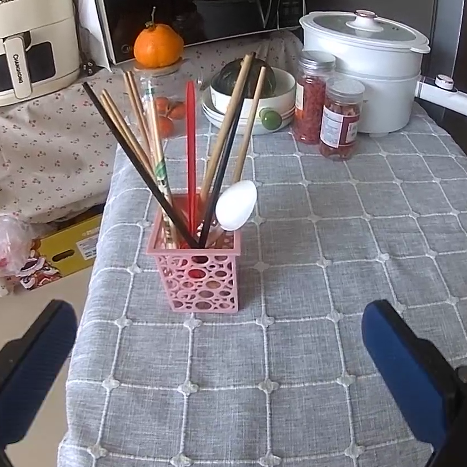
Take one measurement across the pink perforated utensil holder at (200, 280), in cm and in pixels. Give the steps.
Real span ≈ 6.7 cm
Opposite edges: (156, 261), (236, 264)
Span in pixels = √((236 - 156)² + (264 - 261)²) = 80 px
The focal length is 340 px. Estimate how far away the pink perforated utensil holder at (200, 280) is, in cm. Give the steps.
Depth = focal length × real span / span in pixels = 340 × 6.7 / 80 = 28.5 cm
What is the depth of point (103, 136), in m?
0.68
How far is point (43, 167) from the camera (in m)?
0.62
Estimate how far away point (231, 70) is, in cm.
53.4
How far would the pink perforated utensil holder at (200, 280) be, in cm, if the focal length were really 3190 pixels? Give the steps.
Depth = focal length × real span / span in pixels = 3190 × 6.7 / 80 = 267.2 cm
